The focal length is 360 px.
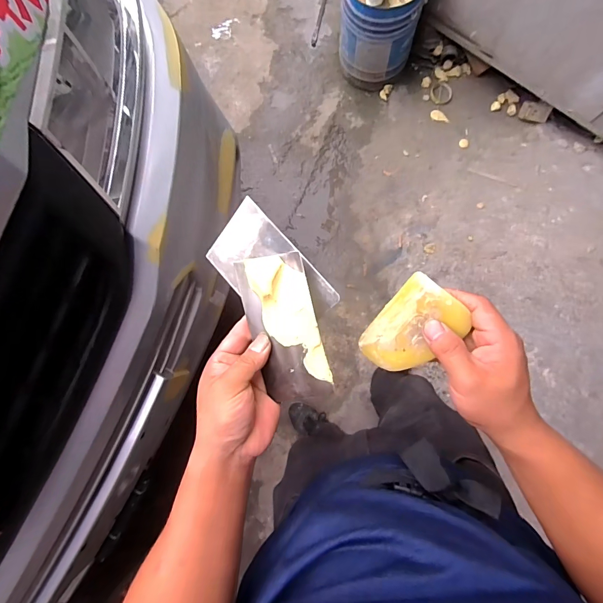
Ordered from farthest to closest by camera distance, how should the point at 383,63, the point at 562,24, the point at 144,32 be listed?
the point at 383,63 > the point at 562,24 > the point at 144,32

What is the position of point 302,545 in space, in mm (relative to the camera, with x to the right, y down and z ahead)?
(1, 208, 303)

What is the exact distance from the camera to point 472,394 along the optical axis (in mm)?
279

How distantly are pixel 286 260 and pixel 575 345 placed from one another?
1.256 meters

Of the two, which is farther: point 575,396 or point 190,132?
point 575,396

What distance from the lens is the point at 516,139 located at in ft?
4.470

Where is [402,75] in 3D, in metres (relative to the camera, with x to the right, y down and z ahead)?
(0.405, -0.909, 1.431)

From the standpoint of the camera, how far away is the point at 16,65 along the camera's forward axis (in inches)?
13.84

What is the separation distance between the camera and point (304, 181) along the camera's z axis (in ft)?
4.604

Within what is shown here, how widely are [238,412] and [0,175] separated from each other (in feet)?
1.058

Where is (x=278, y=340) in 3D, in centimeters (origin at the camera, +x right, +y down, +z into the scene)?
(-2.1, 3.6, 32.6)

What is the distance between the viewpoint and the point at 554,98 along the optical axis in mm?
1224

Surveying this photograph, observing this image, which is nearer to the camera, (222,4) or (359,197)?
(359,197)

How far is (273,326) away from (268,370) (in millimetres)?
45

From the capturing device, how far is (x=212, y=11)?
1543 millimetres

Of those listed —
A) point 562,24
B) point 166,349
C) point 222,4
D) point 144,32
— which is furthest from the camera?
point 222,4

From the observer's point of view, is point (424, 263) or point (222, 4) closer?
point (424, 263)

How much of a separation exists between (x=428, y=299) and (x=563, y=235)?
1261 millimetres

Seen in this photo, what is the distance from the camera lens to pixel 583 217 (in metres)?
1.229

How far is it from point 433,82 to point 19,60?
1.481 meters

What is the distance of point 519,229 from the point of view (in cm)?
127.1

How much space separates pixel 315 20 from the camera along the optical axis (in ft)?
4.887

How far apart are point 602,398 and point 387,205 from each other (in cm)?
95.3
